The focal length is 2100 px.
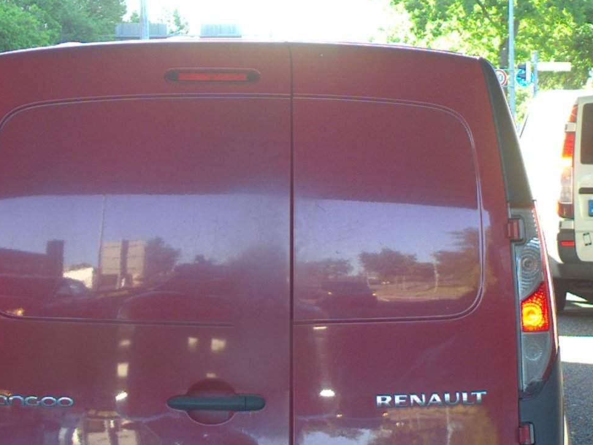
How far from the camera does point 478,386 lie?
5.14 meters

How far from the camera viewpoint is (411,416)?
5.08m

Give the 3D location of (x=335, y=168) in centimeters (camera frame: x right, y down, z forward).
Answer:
(9, -13, 511)

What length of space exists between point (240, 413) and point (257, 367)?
5.3 inches

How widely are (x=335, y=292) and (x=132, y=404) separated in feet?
1.88

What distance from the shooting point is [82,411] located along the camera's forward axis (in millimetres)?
5079

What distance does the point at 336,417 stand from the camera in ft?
16.7

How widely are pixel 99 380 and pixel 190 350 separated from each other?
0.79 feet

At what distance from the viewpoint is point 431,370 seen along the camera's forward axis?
16.7 ft

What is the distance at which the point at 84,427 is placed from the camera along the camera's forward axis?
508cm

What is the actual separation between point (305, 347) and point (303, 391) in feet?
0.34

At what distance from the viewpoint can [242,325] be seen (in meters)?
5.09

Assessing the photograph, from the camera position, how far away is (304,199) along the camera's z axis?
509 cm

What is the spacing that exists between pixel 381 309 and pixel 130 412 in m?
0.66

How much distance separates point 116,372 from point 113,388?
8 cm

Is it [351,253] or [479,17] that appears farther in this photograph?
[479,17]

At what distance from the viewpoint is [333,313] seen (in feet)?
16.7

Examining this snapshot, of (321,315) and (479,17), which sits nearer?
(321,315)

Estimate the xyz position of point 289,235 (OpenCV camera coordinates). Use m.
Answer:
(-0.02, 0.03, 5.09)

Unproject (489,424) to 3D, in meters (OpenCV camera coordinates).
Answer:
(0.47, 0.49, 5.12)

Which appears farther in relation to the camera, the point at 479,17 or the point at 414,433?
the point at 479,17
